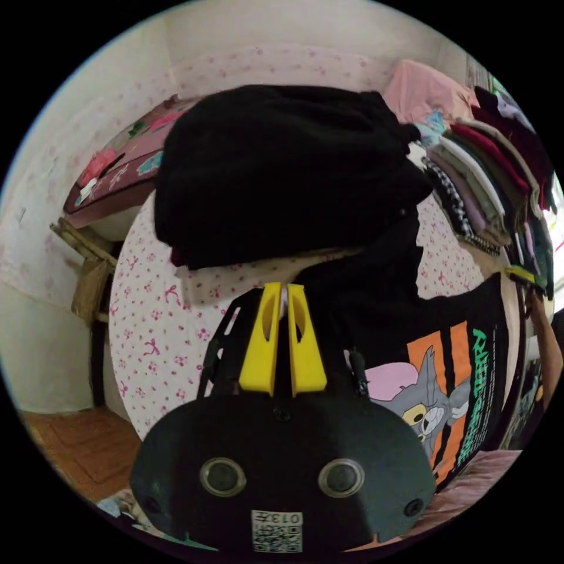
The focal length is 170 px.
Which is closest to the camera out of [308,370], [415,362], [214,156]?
[308,370]

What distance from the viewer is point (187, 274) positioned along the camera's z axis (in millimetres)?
205

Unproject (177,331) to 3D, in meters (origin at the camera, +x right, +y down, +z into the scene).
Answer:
(-0.137, 0.057, 0.183)

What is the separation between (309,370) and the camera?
0.215 feet

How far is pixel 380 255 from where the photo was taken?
175 mm

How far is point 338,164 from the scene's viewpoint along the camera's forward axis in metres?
0.111

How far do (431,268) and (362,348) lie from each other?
0.667 feet

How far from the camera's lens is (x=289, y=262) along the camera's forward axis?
0.212m

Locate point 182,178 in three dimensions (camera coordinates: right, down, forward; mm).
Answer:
(-83, -88, 102)

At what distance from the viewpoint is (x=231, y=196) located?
0.116 m

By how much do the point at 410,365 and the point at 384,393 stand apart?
2.15 inches

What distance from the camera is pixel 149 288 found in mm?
197

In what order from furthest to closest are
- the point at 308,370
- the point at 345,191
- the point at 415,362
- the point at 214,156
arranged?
the point at 415,362 > the point at 345,191 > the point at 214,156 > the point at 308,370

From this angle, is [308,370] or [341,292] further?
[341,292]

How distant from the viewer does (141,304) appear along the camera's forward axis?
0.193m

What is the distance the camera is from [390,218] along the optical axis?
18.0cm

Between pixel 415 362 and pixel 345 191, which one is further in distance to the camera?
pixel 415 362

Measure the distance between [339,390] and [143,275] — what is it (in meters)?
0.289

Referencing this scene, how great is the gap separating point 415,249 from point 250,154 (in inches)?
9.24

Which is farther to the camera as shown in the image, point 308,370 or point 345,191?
point 345,191

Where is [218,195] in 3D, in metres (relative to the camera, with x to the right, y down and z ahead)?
(-0.052, -0.071, 0.112)

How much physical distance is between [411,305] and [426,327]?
0.051 meters

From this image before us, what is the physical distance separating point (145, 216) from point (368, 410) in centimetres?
40.0
